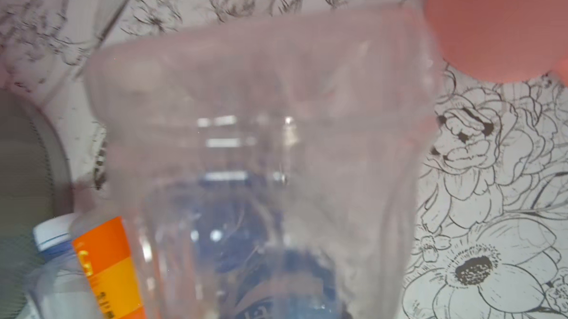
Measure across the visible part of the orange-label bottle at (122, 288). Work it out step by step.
Physical size ≈ 2.7 cm
Edge pixels: (96, 298), (137, 283)
Apparent size = sqrt((137 - 96)^2 + (298 - 283)^2) = 44 px
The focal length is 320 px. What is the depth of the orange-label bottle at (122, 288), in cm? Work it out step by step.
Depth = focal length * physical size / apparent size = 320 * 2.7 / 44 = 19.6 cm
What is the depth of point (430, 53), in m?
0.222
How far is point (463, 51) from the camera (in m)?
0.198
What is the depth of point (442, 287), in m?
0.211
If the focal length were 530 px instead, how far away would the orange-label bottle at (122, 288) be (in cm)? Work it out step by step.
Depth = focal length * physical size / apparent size = 530 * 2.7 / 44 = 32.5 cm
